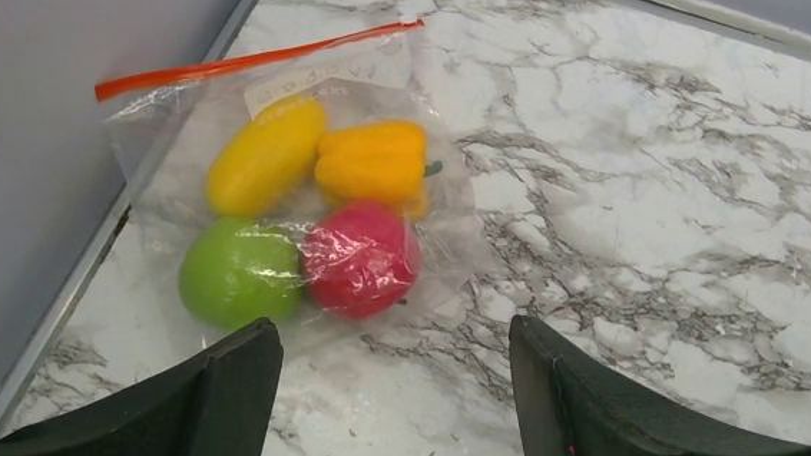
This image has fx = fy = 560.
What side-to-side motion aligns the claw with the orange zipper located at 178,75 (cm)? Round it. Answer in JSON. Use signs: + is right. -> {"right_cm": -18}
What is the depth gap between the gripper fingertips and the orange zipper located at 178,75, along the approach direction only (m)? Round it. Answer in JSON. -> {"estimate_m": 0.32}
